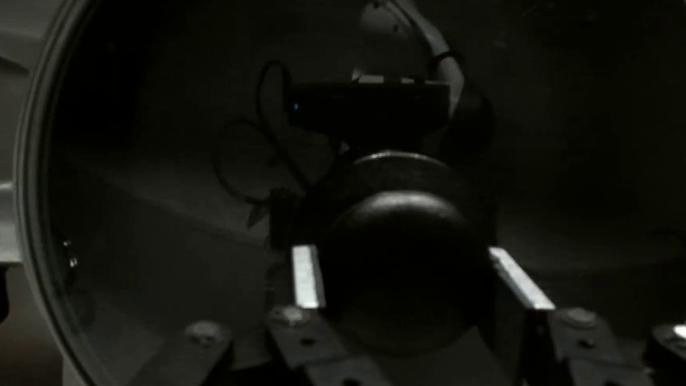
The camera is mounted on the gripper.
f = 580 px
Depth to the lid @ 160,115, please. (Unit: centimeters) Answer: 22.9 centimeters
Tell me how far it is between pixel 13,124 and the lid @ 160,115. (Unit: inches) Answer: 5.3 inches
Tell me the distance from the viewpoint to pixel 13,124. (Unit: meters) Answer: 0.307 meters
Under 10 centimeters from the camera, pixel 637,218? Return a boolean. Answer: false
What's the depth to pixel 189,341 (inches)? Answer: 4.4 inches
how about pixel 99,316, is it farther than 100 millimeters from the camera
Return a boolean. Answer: true
